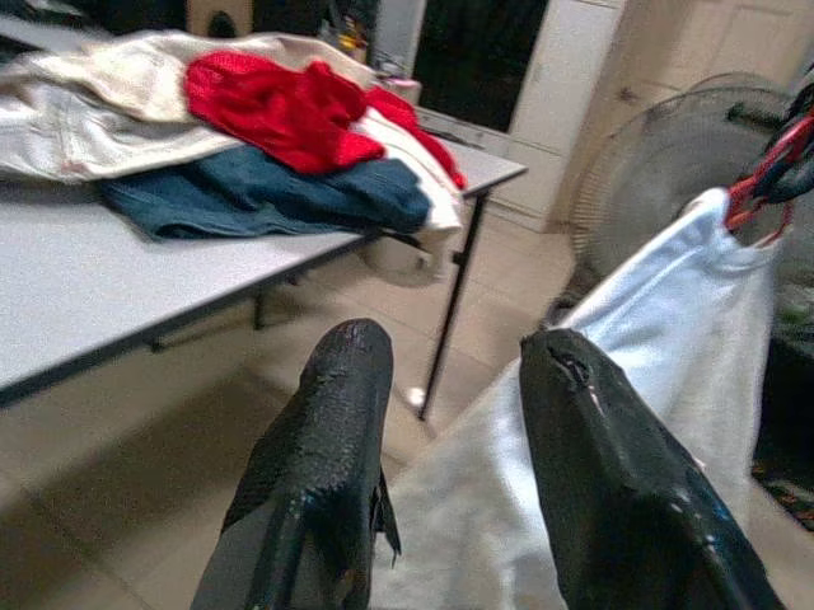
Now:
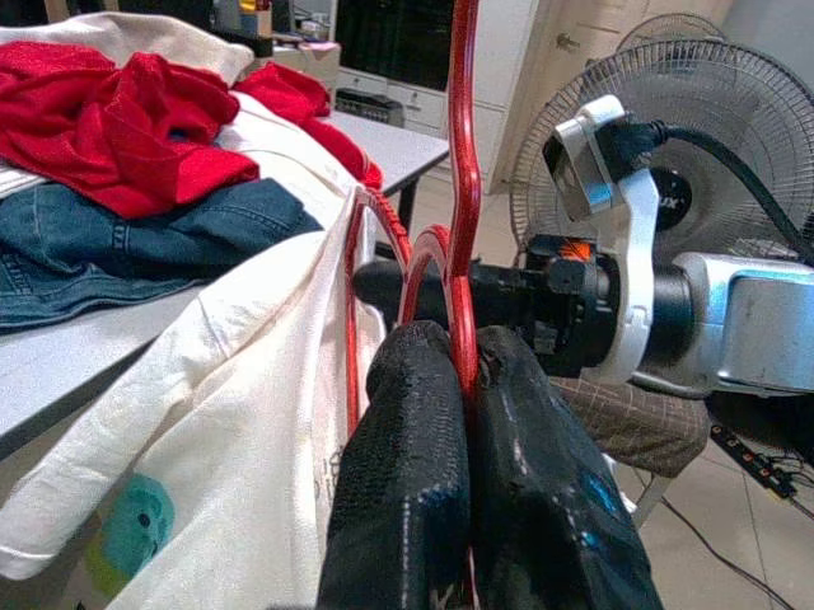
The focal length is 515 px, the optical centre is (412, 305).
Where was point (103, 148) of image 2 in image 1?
[287, 123]
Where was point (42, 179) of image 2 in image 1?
[242, 143]
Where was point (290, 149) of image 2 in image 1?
[403, 146]
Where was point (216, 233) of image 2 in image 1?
[361, 190]
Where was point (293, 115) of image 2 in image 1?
[402, 122]
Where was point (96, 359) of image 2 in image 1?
[279, 261]
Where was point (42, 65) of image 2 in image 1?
[238, 67]
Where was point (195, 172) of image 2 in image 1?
[347, 146]
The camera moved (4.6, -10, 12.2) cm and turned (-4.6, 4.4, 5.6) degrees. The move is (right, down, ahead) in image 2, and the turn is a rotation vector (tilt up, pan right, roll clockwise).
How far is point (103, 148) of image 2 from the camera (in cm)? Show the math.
Match in image 1: (287, 123)
Lens distortion: small
Without the rotation = (287, 123) rotated by (4.6, -4.4, -5.6) degrees = (219, 86)
Parallax in x = 219 - 103 = 116 px
Pixels from centre = 219 - 412 = -193 px
Depth = (focal length * move right - pixels from centre * move ahead) / parallax = (515 * 4.6 - (-193) * 12.2) / 116 = (2369 - (-2354.6)) / 116 = 4723.6 / 116 = 40.7 cm
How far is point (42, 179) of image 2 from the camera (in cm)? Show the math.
Match in image 1: (242, 143)
Lens distortion: small
Without the rotation = (242, 143) rotated by (4.6, -4.4, -5.6) degrees = (173, 111)
Parallax in x = 173 - 42 = 131 px
Pixels from centre = 173 - 412 = -239 px
Depth = (focal length * move right - pixels from centre * move ahead) / parallax = (515 * 4.6 - (-239) * 12.2) / 131 = (2369 - (-2915.8)) / 131 = 5284.8 / 131 = 40.3 cm
